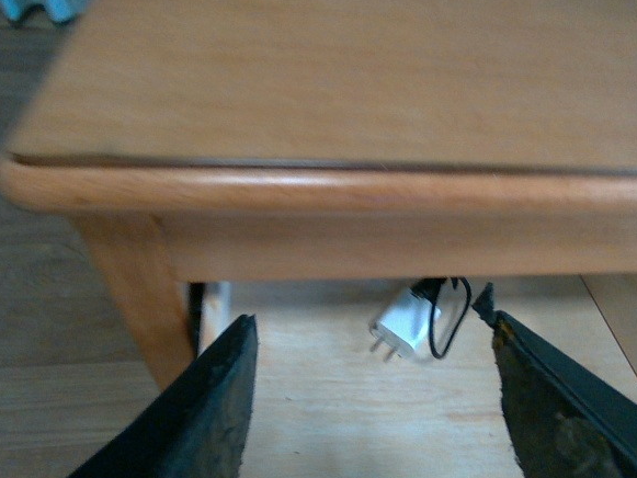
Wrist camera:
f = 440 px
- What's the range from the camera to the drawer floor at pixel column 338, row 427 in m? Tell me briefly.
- 0.319 m or so.
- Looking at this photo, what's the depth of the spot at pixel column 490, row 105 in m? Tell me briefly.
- About 0.233 m from the camera.
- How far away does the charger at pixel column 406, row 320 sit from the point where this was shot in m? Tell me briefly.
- Estimated at 0.354 m.
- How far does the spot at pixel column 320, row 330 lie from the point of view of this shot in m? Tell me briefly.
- Close to 0.363 m.
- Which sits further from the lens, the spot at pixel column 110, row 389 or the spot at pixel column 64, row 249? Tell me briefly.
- The spot at pixel column 64, row 249, I'd say.
